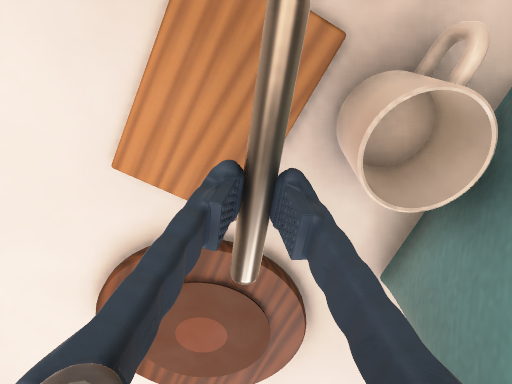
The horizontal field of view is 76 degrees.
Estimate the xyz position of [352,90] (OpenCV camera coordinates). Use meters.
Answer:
(0.076, -0.080, 0.257)

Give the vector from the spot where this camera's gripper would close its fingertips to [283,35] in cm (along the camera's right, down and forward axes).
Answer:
(1.0, -6.3, -4.5)

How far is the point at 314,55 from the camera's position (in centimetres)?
23.8

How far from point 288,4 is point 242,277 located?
140 millimetres

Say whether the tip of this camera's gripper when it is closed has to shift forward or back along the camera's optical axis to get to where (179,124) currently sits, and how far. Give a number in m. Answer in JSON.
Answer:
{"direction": "forward", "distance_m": 0.084}

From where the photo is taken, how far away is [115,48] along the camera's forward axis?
0.242 metres

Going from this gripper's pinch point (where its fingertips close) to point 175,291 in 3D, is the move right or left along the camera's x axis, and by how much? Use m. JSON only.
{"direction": "left", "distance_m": 0.028}

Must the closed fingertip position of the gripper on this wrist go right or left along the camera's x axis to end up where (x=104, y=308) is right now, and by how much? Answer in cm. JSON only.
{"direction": "left", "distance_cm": 4.0}

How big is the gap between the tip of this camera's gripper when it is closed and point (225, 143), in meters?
0.103

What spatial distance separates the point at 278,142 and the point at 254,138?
11mm

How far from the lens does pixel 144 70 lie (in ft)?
0.817

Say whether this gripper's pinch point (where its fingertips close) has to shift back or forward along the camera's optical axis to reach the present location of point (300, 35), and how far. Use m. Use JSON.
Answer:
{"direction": "back", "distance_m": 0.043}

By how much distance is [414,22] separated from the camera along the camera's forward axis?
0.235 metres

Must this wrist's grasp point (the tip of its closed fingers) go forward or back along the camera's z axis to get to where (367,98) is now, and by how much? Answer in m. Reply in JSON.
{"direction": "forward", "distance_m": 0.044}

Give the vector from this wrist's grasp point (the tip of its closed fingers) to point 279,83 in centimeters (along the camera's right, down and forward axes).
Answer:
(0.9, -4.6, -3.6)

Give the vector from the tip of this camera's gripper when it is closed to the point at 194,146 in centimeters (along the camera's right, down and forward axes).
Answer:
(-5.1, -3.7, 9.3)

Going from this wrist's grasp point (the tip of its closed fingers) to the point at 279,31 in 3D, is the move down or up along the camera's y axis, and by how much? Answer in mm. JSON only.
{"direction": "up", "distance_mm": 64}

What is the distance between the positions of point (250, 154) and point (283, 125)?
0.021m

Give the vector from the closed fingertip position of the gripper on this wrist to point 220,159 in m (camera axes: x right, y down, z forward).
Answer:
(-0.031, -0.027, 0.098)

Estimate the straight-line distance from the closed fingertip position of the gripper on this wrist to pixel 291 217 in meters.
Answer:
0.033
